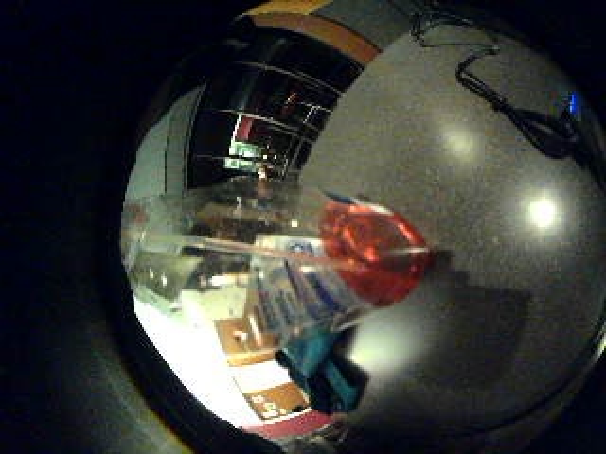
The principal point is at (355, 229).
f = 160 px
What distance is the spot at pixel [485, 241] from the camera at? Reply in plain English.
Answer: Estimated at 9 centimeters.
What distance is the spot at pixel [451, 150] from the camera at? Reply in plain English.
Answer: Estimated at 12 centimeters.
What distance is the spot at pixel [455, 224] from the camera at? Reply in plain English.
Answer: Estimated at 12 centimeters.
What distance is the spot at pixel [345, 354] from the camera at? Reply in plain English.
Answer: Estimated at 21 centimeters.
